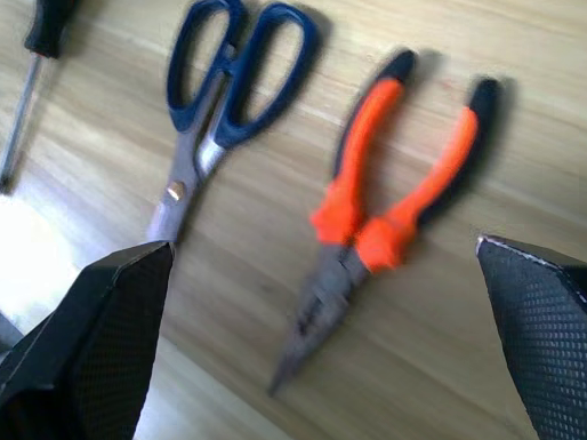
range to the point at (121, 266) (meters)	0.075
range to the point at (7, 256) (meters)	0.276
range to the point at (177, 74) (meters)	0.246
